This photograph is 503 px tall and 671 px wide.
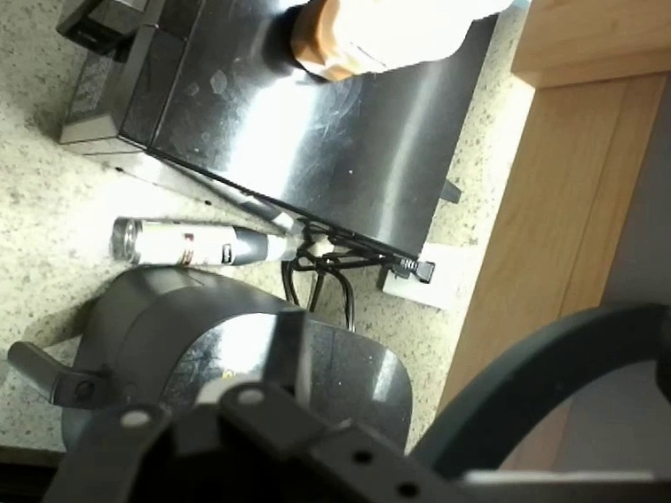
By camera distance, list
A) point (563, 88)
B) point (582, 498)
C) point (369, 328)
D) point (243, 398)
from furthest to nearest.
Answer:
1. point (369, 328)
2. point (563, 88)
3. point (243, 398)
4. point (582, 498)

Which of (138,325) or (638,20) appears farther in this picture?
(138,325)

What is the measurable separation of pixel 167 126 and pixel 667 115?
1.243ft

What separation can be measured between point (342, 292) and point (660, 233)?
0.645 m

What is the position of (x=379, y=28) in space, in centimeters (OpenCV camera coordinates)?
(3.1, -15.4, 45.5)

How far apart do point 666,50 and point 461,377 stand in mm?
151

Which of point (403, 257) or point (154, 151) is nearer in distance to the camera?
point (154, 151)

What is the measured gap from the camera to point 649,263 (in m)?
0.234

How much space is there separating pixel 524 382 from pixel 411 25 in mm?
307

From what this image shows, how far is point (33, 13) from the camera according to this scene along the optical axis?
0.718 m

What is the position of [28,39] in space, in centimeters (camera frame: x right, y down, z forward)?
(-32.4, -22.5, 71.8)

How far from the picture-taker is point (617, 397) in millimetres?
238

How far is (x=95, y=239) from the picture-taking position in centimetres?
77.1

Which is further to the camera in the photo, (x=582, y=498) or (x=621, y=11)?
(x=621, y=11)

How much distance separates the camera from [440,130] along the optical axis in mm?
663

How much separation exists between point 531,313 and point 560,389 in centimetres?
5.7

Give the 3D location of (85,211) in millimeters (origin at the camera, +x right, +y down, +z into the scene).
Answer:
(-284, -45, 762)

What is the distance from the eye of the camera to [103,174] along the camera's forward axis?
0.768m

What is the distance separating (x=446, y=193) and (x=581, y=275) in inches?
17.75

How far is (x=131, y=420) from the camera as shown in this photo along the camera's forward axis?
0.108 m

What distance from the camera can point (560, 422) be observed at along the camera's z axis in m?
0.237

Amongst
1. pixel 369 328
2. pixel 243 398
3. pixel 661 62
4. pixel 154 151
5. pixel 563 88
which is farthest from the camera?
pixel 369 328

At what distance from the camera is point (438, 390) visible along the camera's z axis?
675 mm
